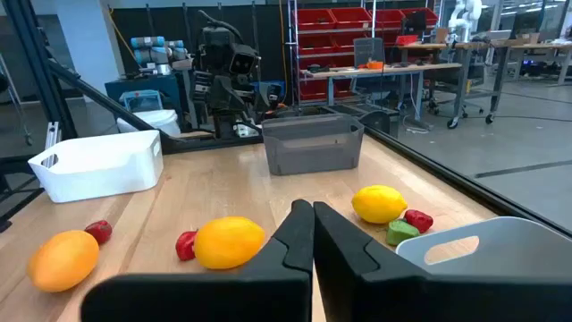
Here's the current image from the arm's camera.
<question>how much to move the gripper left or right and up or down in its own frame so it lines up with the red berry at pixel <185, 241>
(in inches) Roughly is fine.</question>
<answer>5 inches left, 6 inches down</answer>
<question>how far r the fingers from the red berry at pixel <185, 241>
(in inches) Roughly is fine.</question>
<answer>11 inches</answer>
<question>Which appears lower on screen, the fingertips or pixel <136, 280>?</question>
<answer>pixel <136, 280></answer>
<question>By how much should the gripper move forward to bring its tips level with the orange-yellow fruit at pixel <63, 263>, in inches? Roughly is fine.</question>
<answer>6 inches</answer>
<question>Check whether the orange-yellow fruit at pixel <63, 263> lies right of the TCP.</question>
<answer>nope</answer>
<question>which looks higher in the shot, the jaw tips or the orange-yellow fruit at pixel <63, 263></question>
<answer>the jaw tips</answer>
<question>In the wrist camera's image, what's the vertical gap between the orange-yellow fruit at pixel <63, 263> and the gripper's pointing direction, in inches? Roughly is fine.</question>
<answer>6 inches down</answer>
